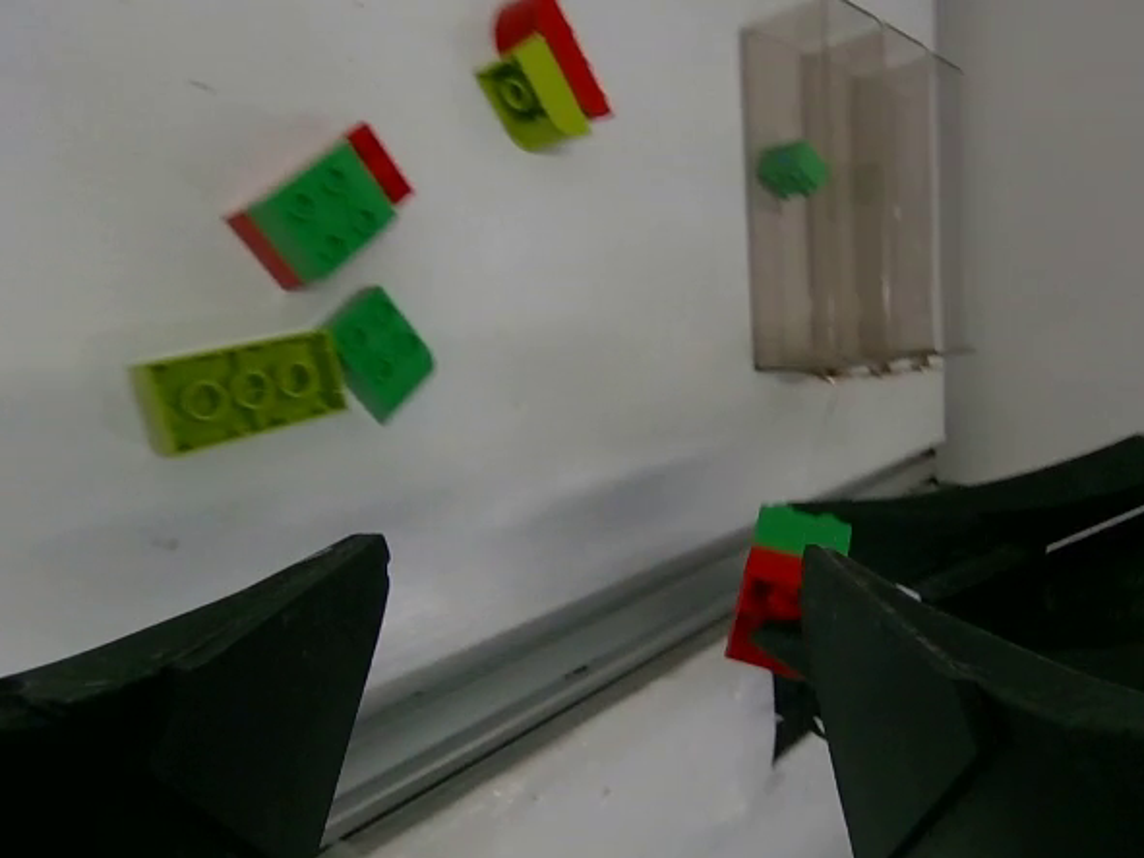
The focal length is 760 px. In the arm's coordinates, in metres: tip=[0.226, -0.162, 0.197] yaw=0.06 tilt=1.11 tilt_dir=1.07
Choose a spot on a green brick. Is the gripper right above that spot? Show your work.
Green brick: pixel (208, 398)
Going straight down, the gripper lands at: (237, 507)
Gap right in the picture ≈ -0.016 m
Gap up in the picture ≈ 0.038 m
Picture right, in the arm's axes = (cos(yaw), sin(yaw)) = (cos(0.06), sin(0.06)) = (0.998, 0.060)
Picture up, in the arm's axes = (-sin(yaw), cos(yaw)) = (-0.060, 0.998)
Move = gap right × picture right + gap up × picture up = -0.016 × (0.998, 0.060) + 0.038 × (-0.060, 0.998) = (-0.018, 0.037) m
New position = tip + move = (0.226, -0.162) + (-0.018, 0.037) = (0.208, -0.125) m
Length of the move = √((-0.018)² + 0.037²) = 0.041 m
Lined up (within 0.02 m)? 0.041 ≥ 0.02, so no
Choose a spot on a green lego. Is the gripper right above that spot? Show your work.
Green lego: pixel (384, 357)
Going straight down, the gripper lands at: (237, 507)
Gap right in the picture ≈ 0.048 m
Gap up in the picture ≈ 0.057 m
Picture right, in the arm's axes = (cos(yaw), sin(yaw)) = (cos(0.06), sin(0.06)) = (0.998, 0.060)
Picture up, in the arm's axes = (-sin(yaw), cos(yaw)) = (-0.060, 0.998)
Move = gap right × picture right + gap up × picture up = 0.048 × (0.998, 0.060) + 0.057 × (-0.060, 0.998) = (0.044, 0.060) m
New position = tip + move = (0.226, -0.162) + (0.044, 0.060) = (0.270, -0.102) m
Length of the move = √(0.044² + 0.060²) = 0.074 m
Lined up (within 0.02 m)? 0.074 ≥ 0.02, so no
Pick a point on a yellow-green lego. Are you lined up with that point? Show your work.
Yellow-green lego: pixel (527, 88)
Going straight down, the gripper lands at: (237, 507)
Gap right in the picture ≈ 0.113 m
Gap up in the picture ≈ 0.183 m
Picture right, in the arm's axes = (cos(yaw), sin(yaw)) = (cos(0.06), sin(0.06)) = (0.998, 0.060)
Picture up, in the arm's axes = (-sin(yaw), cos(yaw)) = (-0.060, 0.998)
Move = gap right × picture right + gap up × picture up = 0.113 × (0.998, 0.060) + 0.183 × (-0.060, 0.998) = (0.102, 0.189) m
New position = tip + move = (0.226, -0.162) + (0.102, 0.189) = (0.328, 0.027) m
Length of the move = √(0.102² + 0.189²) = 0.215 m
Lined up (within 0.02 m)? 0.215 ≥ 0.02, so no
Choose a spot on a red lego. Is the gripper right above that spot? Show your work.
Red lego: pixel (510, 28)
Going straight down, the gripper lands at: (237, 507)
Gap right in the picture ≈ 0.112 m
Gap up in the picture ≈ 0.214 m
Picture right, in the arm's axes = (cos(yaw), sin(yaw)) = (cos(0.06), sin(0.06)) = (0.998, 0.060)
Picture up, in the arm's axes = (-sin(yaw), cos(yaw)) = (-0.060, 0.998)
Move = gap right × picture right + gap up × picture up = 0.112 × (0.998, 0.060) + 0.214 × (-0.060, 0.998) = (0.099, 0.220) m
New position = tip + move = (0.226, -0.162) + (0.099, 0.220) = (0.325, 0.058) m
Length of the move = √(0.099² + 0.220²) = 0.241 m
Lined up (within 0.02 m)? 0.241 ≥ 0.02, so no
